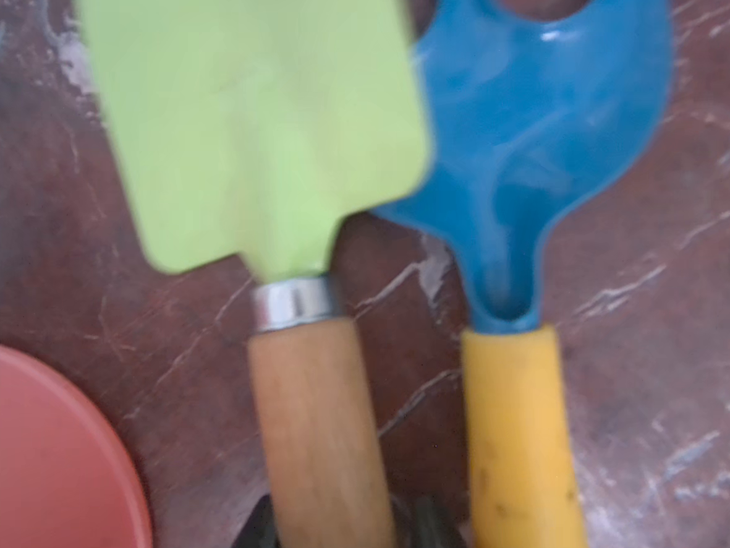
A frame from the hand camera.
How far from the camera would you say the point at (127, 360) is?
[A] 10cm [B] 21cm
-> [A]
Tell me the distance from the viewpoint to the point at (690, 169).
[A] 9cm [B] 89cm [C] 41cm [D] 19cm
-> [A]
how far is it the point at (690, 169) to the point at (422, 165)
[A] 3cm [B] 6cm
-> [B]
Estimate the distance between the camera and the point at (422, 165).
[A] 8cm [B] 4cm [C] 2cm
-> [A]
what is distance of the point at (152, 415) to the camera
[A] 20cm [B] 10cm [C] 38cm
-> [B]
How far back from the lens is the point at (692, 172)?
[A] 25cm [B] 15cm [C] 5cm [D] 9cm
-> [D]
